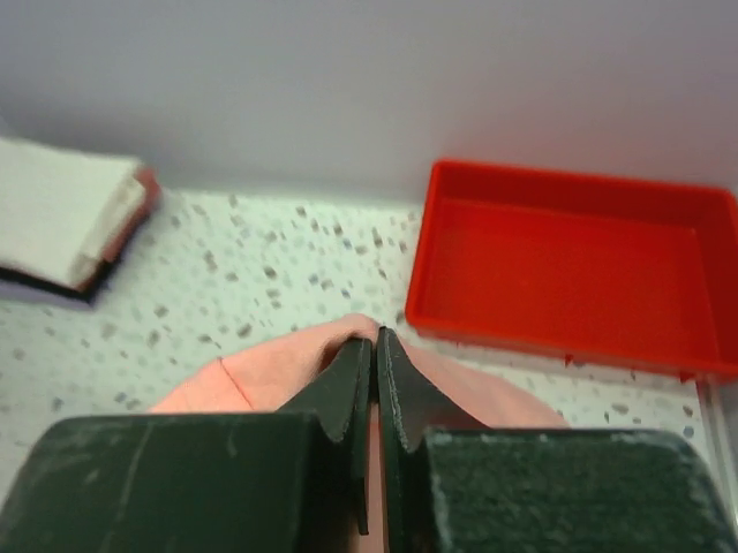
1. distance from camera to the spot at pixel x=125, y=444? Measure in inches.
Roughly 1.3 in.
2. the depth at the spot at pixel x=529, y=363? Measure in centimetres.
Roughly 61.2 cm.
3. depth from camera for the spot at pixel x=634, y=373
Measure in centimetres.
Roughly 59.7 cm.
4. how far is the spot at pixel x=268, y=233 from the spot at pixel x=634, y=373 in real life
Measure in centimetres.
Roughly 58.1 cm.
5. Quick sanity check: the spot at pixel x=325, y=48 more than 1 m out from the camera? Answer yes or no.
No.
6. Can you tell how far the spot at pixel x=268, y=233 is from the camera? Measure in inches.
Roughly 29.6 in.
